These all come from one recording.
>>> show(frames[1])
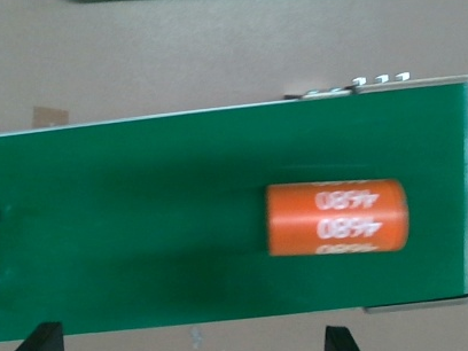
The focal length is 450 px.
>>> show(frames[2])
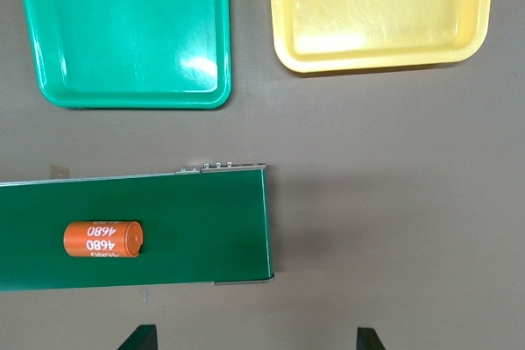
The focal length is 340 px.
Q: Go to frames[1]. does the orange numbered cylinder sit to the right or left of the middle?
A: right
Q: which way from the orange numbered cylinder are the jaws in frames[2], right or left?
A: right
